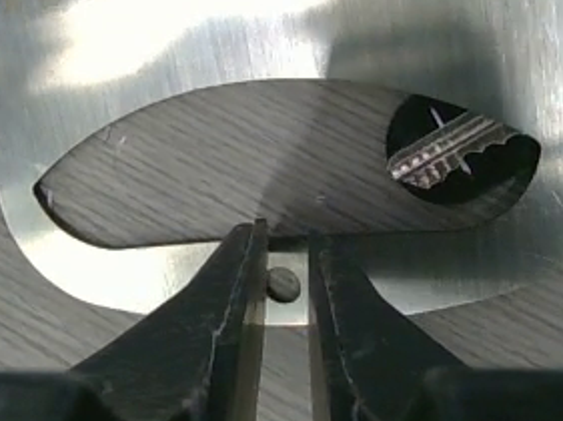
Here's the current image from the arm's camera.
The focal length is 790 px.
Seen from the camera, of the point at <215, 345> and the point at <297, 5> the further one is the point at <297, 5>.
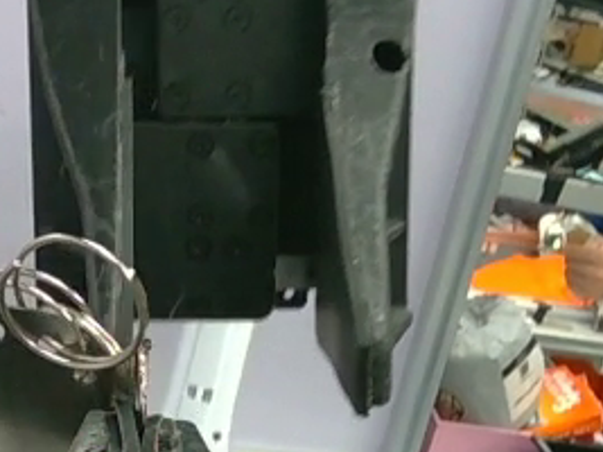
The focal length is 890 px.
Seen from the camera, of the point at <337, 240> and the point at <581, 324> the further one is the point at <581, 324>.
